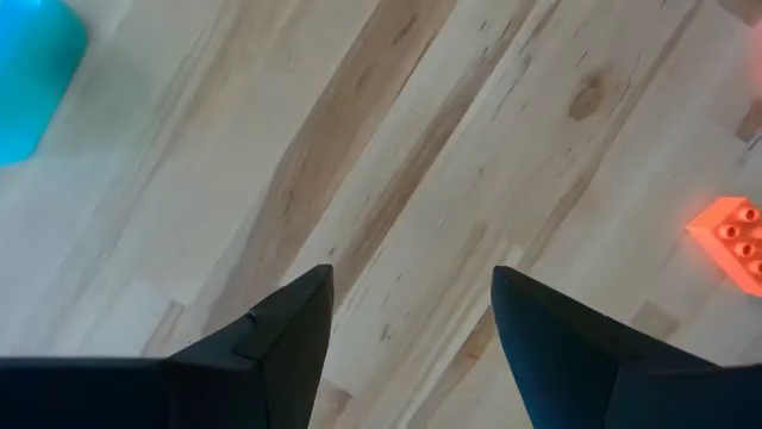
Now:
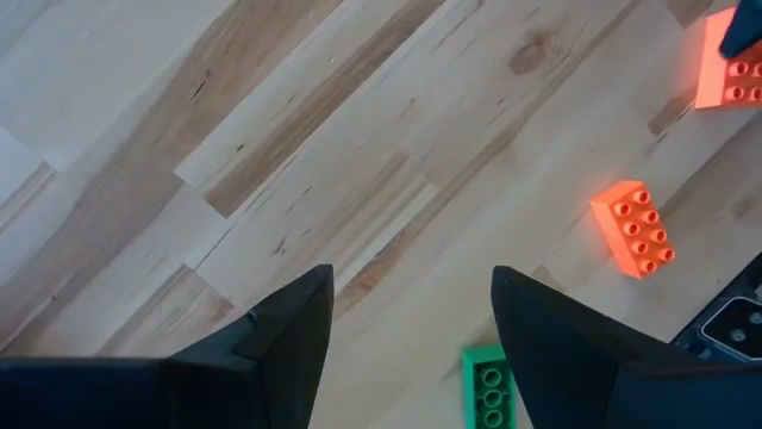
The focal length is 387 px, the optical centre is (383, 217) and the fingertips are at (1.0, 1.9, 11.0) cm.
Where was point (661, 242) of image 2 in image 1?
out of view
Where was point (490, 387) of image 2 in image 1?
out of view
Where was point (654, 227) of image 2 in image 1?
out of view
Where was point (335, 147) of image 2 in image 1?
[416, 232]
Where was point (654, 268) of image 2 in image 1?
out of view
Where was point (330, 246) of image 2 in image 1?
[432, 323]
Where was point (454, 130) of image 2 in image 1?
[527, 189]
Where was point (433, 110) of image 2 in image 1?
[503, 174]
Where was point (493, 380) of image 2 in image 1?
out of view
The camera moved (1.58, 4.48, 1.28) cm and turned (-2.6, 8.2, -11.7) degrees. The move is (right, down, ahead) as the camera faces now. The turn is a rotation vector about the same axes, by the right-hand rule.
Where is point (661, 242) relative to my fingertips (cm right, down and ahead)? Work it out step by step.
Match in image 1: out of view, so can't triangulate
Depth ≈ 27.2 cm
Right of the camera ≈ 19.8 cm
Down from the camera ≈ 1.8 cm
From the fingertips = (right, down, depth) - fingertips = (19.8, 1.8, 27.2) - (1.0, 1.9, 11.0) = (18.8, -0.1, 16.2) cm
Between the fingers? no
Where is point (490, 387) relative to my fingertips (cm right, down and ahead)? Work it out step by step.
Match in image 1: out of view, so can't triangulate
Depth ≈ 27.6 cm
Right of the camera = (x - centre x) * depth / focal length = (490 - 383) * 27.6 / 387 = 7.6 cm
Down from the camera = (y - centre y) * depth / focal length = (387 - 217) * 27.6 / 387 = 12.1 cm
From the fingertips = (right, down, depth) - fingertips = (7.6, 12.1, 27.6) - (1.0, 1.9, 11.0) = (6.6, 10.2, 16.6) cm
Between the fingers? no
